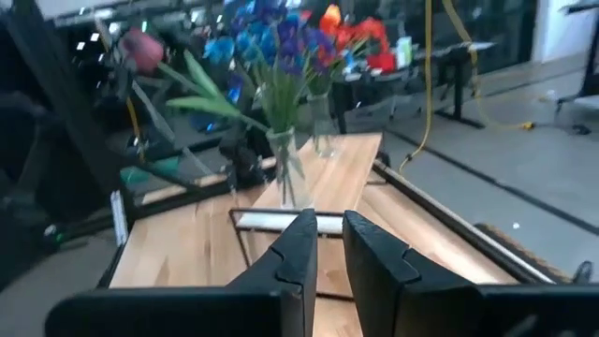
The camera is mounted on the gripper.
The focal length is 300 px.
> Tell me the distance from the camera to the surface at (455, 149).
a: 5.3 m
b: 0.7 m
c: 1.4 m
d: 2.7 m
d
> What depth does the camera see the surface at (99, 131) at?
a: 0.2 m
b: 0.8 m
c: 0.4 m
b
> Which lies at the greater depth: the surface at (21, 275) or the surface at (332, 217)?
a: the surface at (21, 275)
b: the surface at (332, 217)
a
